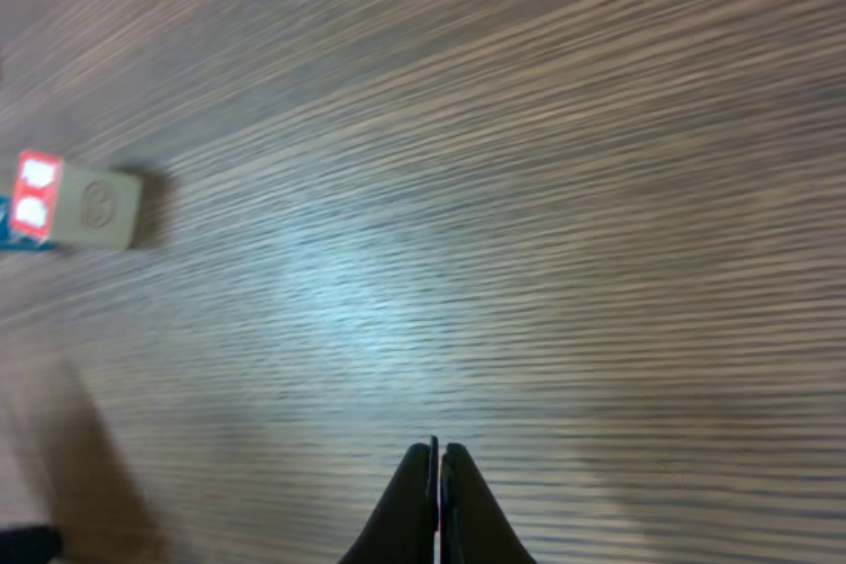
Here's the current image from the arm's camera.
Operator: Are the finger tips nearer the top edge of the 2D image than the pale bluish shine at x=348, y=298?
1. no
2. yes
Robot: 1. no
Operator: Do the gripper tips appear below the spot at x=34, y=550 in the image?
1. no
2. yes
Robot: 1. no
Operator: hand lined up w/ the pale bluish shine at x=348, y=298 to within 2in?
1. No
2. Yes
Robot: 2. Yes
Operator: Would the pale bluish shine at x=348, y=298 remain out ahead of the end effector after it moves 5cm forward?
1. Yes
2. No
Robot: 1. Yes
